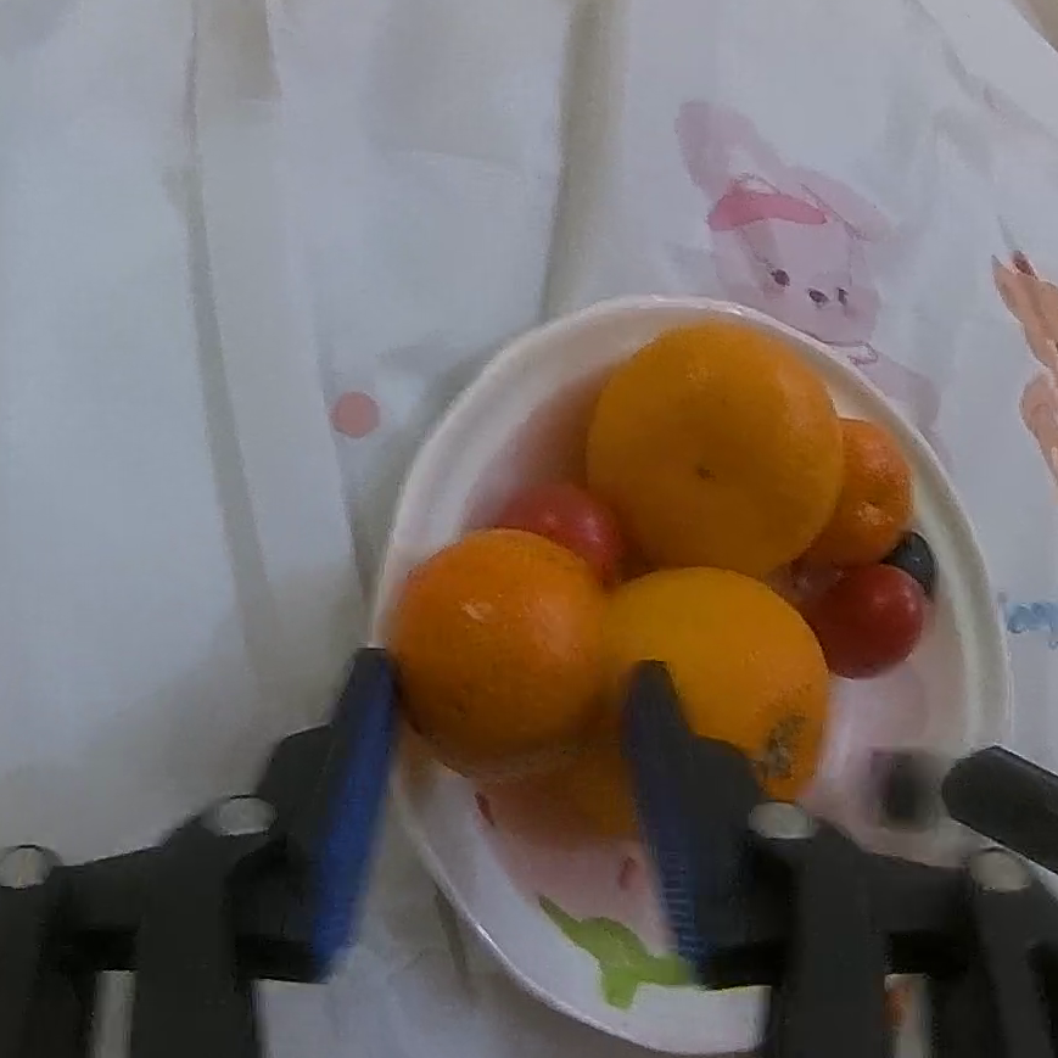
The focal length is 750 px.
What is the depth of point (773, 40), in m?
0.278
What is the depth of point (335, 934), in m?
0.065
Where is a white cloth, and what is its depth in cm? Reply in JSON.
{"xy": [235, 66], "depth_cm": 17.0}
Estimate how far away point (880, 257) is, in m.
0.256
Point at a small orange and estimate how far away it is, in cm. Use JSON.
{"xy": [716, 435], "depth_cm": 15.9}
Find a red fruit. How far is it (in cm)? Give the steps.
Location: (560, 511)
Opposite edges: (516, 494), (623, 552)
Size in the image = sqrt((623 - 516)**2 + (552 - 494)**2) = 122 px
Real size ~ 2.7 cm
Depth = focal length * real size / size in the image = 750 * 2.7 / 122 = 16.6 cm
